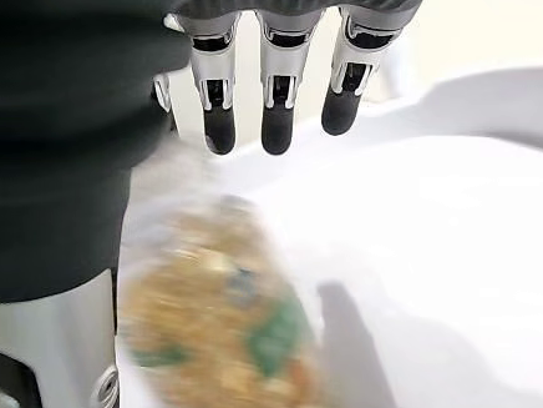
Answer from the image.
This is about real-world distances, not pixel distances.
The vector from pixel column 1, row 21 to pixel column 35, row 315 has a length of four centimetres.
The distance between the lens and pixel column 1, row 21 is four centimetres.
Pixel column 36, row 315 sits six centimetres from the camera.
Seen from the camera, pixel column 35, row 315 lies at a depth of six centimetres.
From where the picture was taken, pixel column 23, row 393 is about six centimetres away.
